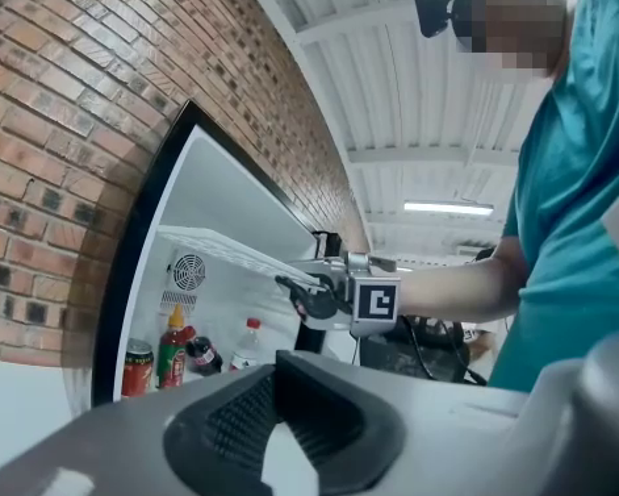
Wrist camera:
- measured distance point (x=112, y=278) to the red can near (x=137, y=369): 18.0 cm
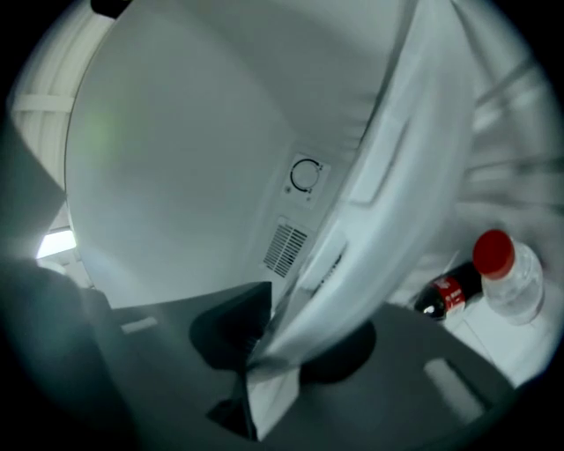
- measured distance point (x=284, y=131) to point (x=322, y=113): 5.9 cm
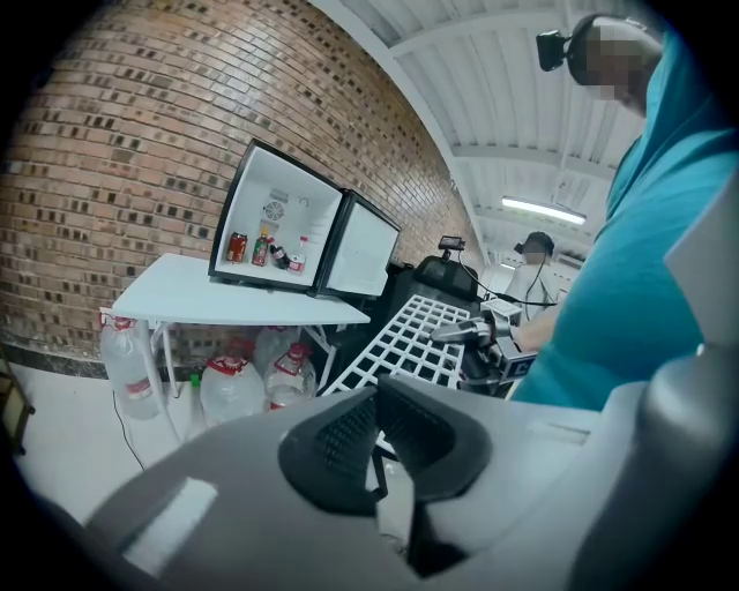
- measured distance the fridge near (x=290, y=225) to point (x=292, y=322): 51.3 cm
